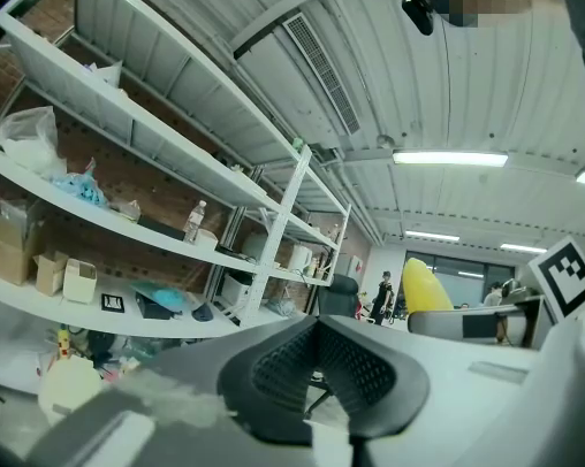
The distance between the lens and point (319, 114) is 1.478 metres.
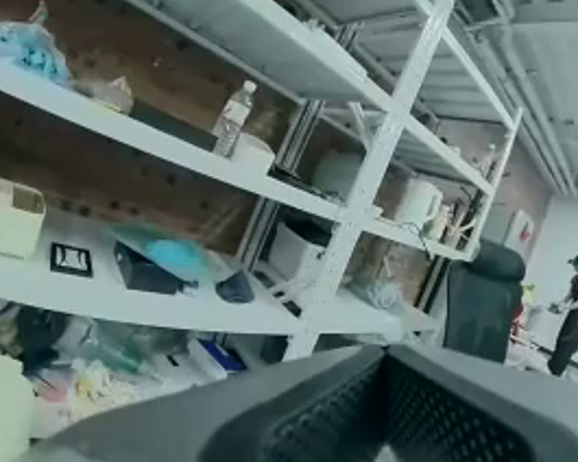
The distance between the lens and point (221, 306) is 1.034 metres.
